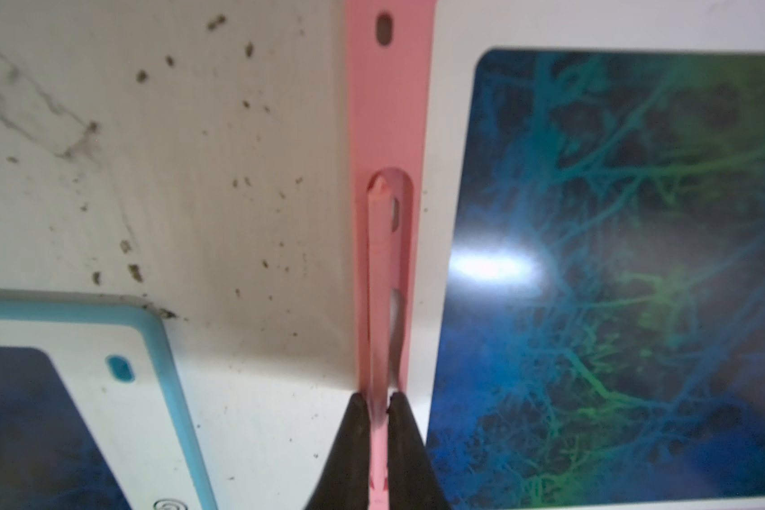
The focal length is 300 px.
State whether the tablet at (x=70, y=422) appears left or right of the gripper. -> Left
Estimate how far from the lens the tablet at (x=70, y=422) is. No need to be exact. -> Roughly 10 centimeters
